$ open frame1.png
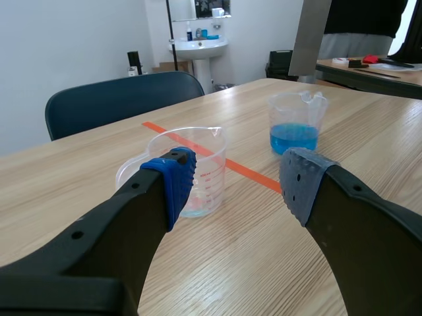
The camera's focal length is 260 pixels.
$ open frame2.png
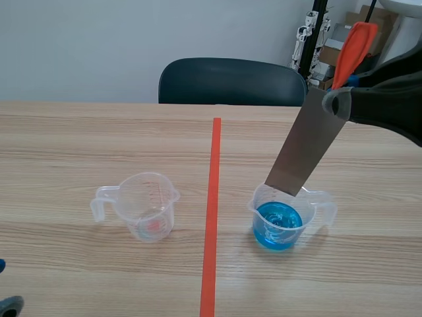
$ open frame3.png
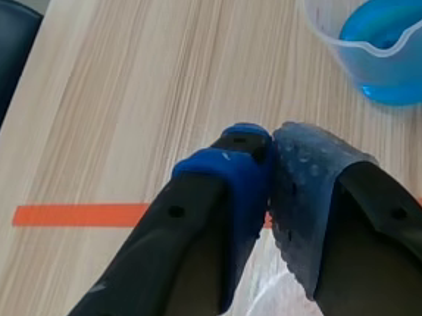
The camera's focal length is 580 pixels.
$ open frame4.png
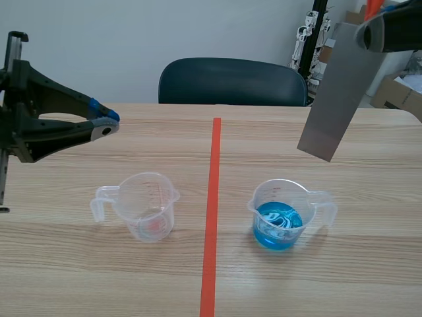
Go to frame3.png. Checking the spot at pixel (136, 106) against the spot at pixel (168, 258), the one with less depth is the spot at pixel (168, 258).
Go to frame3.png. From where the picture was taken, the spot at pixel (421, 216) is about 9 centimetres away.
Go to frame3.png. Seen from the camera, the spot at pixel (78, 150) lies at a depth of 51 centimetres.
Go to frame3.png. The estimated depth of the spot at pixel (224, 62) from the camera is 48 centimetres.
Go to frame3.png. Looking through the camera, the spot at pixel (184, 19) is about 53 centimetres away.
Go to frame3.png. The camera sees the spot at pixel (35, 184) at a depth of 52 centimetres.
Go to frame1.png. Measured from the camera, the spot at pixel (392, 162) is 39 centimetres away.
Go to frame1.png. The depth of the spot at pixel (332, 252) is 11 centimetres.
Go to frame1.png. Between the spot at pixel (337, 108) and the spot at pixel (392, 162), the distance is 26 centimetres.
